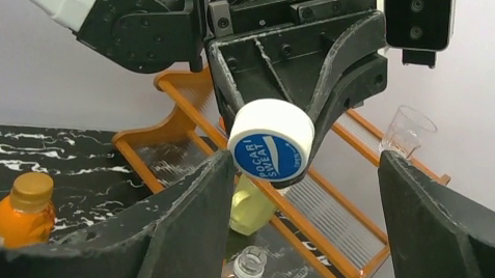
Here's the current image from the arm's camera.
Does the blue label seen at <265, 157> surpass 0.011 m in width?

Yep

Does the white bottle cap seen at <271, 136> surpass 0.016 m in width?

Yep

